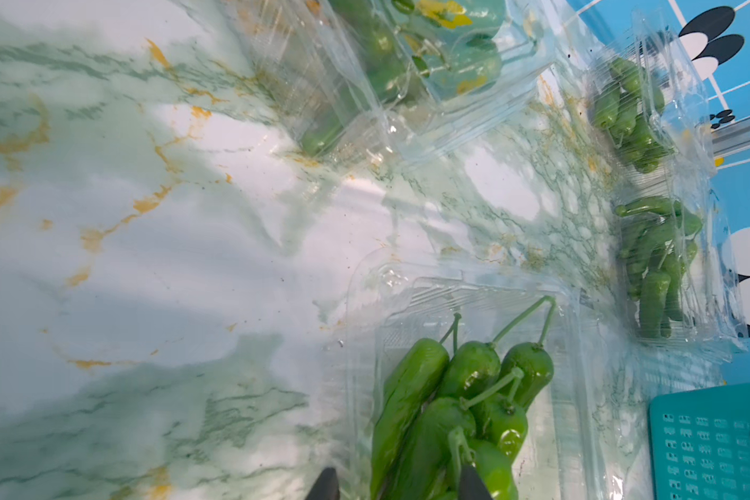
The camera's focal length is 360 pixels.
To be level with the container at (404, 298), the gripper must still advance 10 centimeters.
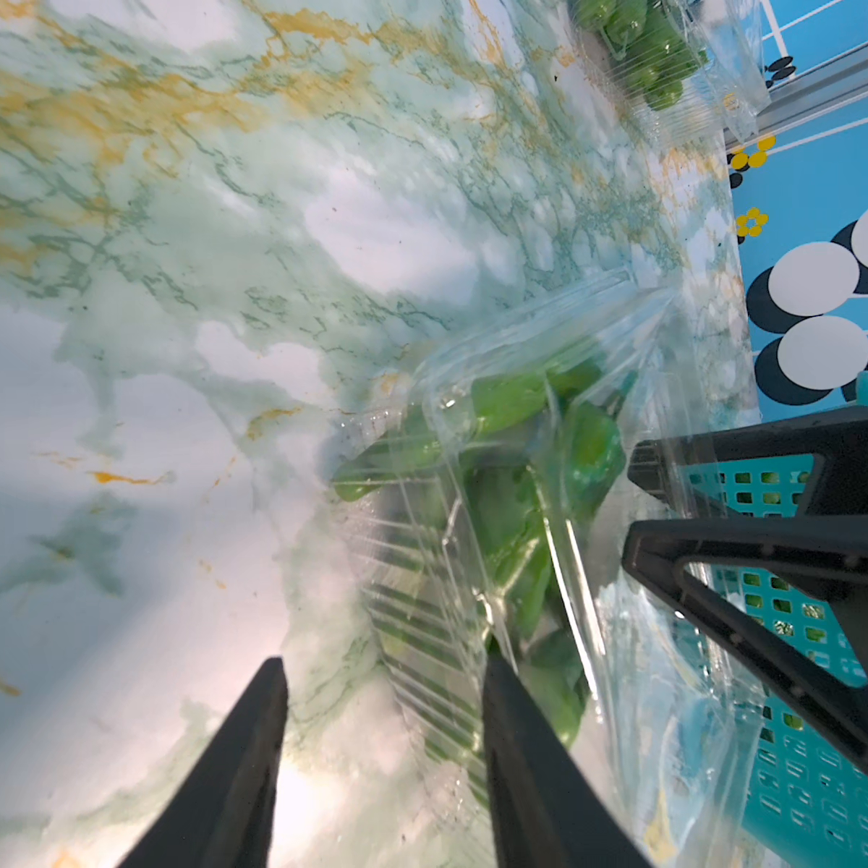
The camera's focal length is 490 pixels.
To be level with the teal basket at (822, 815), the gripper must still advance 6 centimeters.
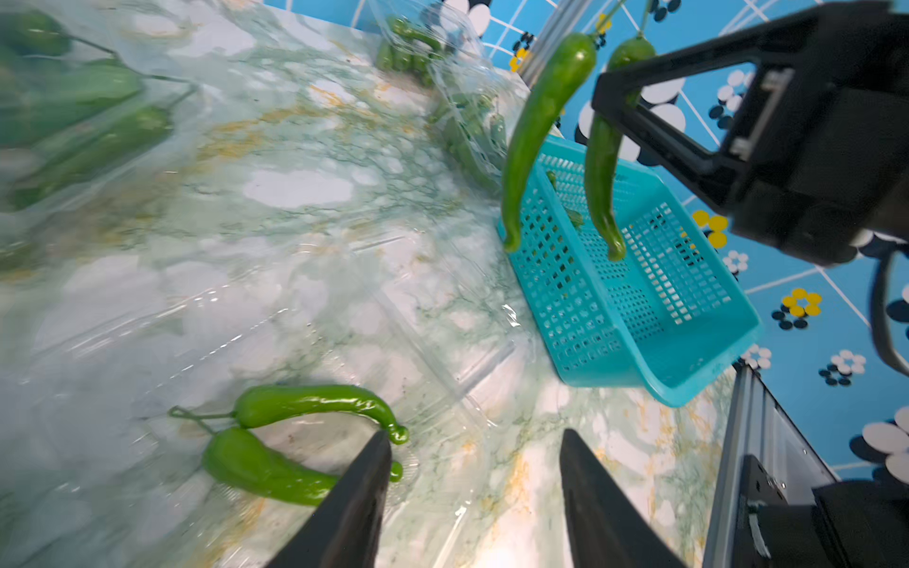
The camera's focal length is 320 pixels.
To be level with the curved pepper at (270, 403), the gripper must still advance 6 centimeters.
